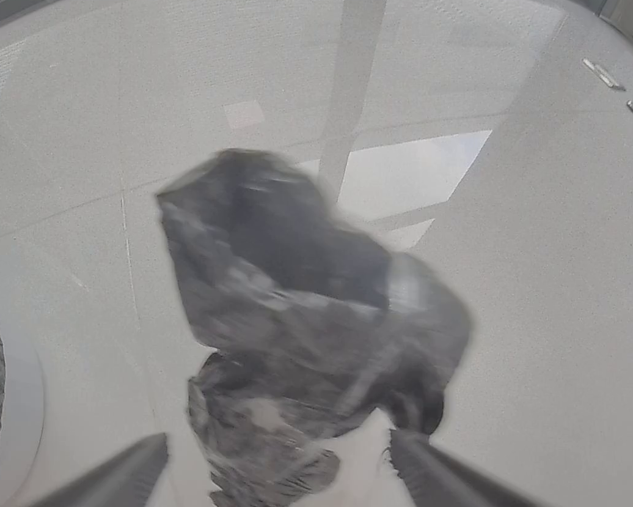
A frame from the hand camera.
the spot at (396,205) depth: 30 centimeters
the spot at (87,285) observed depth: 22 centimeters
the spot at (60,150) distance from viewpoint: 29 centimeters
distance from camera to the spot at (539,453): 20 centimeters
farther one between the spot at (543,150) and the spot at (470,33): the spot at (470,33)
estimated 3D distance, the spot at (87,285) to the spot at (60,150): 20 centimeters
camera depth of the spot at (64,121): 32 centimeters
